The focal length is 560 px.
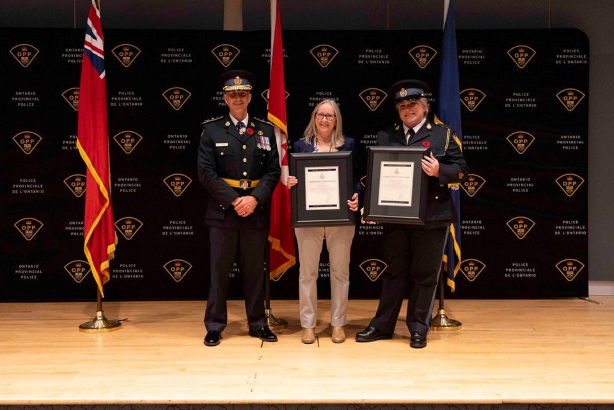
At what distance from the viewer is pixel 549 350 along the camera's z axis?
11.9 feet

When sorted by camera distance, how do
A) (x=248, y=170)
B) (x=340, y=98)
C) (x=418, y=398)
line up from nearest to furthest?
1. (x=418, y=398)
2. (x=248, y=170)
3. (x=340, y=98)

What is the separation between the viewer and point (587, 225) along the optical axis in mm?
5137

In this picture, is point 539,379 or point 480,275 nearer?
point 539,379

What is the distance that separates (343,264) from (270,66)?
6.77ft

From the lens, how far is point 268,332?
3.88 m

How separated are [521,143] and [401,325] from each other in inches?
82.8

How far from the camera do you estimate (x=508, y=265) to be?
5.16 metres

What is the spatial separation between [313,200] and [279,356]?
1.01 m

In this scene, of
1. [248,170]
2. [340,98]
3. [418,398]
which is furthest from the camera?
[340,98]

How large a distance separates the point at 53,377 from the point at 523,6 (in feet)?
16.4

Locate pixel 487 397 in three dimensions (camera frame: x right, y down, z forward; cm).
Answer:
(90, 96, 279)

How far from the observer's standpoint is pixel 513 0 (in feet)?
17.4

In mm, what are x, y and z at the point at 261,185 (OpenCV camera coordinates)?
(-310, -132, 3785)

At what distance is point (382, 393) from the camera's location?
9.30 ft

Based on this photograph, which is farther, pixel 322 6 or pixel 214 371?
pixel 322 6

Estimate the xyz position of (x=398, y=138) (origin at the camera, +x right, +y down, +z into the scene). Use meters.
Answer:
(0.61, -0.44, 3.73)

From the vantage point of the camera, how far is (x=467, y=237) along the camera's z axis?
5.16 metres

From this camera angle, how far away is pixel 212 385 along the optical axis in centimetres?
297

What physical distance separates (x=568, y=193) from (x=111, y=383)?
164 inches

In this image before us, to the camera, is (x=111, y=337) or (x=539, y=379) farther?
(x=111, y=337)

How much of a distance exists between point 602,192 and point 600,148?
42 centimetres

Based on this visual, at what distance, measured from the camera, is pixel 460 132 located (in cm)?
418
